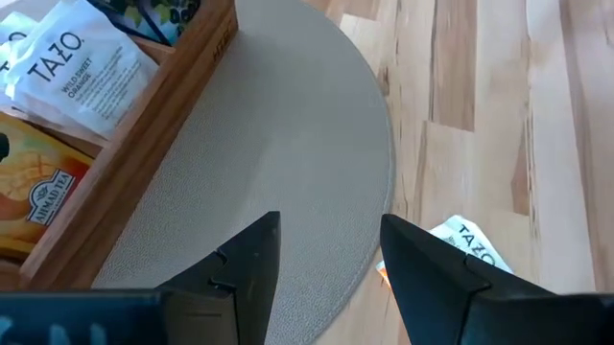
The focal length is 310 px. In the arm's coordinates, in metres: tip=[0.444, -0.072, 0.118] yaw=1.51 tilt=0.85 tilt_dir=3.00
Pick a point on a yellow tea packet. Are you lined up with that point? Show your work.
Yellow tea packet: at (43, 167)
Going straight down, the gripper lands at: (311, 281)
Error right in the image ~ -0.157 m
Error up in the image ~ 0.053 m
Image right, in the arm's axes = (cos(yaw), sin(yaw)) = (cos(1.51), sin(1.51)) = (0.061, 0.998)
Image up, in the arm's axes = (-sin(yaw), cos(yaw)) = (-0.998, 0.061)
Move = error right * image right + error up * image up = -0.157 * (0.061, 0.998) + 0.053 * (-0.998, 0.061) = (-0.062, -0.153) m
Target = tip + move = (0.444, -0.072) + (-0.062, -0.153) = (0.382, -0.225) m
Distance to move = sqrt((-0.062)**2 + (-0.153)**2) = 0.165 m
Lined up (within 0.02 m)? 0.165 >= 0.02, so no
